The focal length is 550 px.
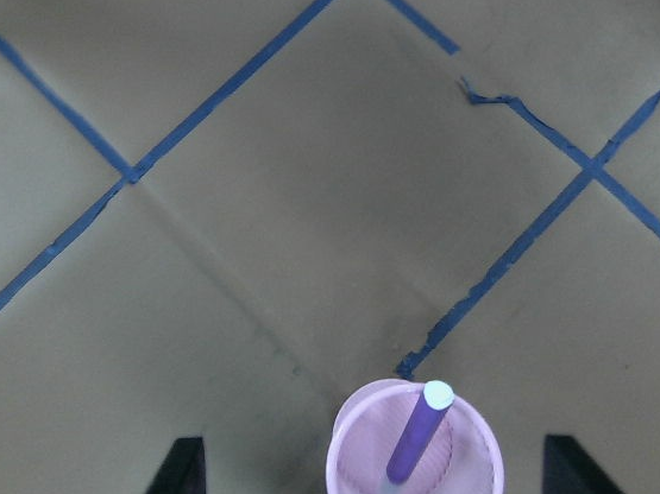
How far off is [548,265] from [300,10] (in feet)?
0.888

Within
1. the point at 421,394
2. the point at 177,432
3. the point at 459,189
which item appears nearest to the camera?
the point at 421,394

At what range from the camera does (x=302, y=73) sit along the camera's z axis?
0.420m

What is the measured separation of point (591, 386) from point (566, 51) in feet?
0.823

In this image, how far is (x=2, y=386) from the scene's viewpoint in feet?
1.264

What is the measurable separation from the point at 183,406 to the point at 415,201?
0.718ft

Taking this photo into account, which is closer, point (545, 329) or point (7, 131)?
point (545, 329)

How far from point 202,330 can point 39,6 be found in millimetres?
288

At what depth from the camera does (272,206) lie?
0.403 metres

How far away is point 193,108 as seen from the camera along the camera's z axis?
41.6 centimetres

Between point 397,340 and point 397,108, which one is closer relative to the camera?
point 397,340

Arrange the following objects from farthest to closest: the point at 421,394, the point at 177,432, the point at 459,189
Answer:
the point at 459,189 > the point at 177,432 > the point at 421,394

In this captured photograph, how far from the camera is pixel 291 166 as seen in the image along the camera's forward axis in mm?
408

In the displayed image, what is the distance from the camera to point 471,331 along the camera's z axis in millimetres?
387

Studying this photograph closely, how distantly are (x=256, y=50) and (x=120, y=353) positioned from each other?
24.6 cm

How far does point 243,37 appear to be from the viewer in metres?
0.425

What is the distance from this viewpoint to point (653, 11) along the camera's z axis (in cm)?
42.4

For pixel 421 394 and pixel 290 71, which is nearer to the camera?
pixel 421 394

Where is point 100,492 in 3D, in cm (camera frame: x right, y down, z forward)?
(-15.5, 16.6, 37.4)

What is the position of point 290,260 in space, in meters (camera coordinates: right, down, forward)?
(-0.028, 0.010, 0.397)

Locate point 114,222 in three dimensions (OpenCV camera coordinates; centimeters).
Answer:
(-15.7, -1.8, 40.3)

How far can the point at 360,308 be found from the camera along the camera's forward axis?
39.0 centimetres

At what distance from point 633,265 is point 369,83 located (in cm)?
23.4
